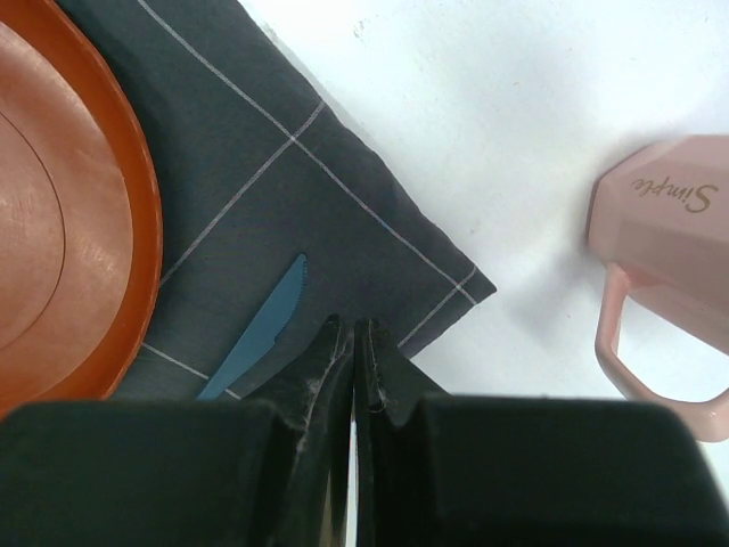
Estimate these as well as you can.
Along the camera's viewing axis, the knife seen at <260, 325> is 17.7 centimeters out.
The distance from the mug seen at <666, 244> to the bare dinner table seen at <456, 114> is 8.9 centimeters.
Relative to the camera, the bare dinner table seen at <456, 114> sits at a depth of 17.5 centimeters.
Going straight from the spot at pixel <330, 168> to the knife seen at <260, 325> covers 6.8 centimeters.
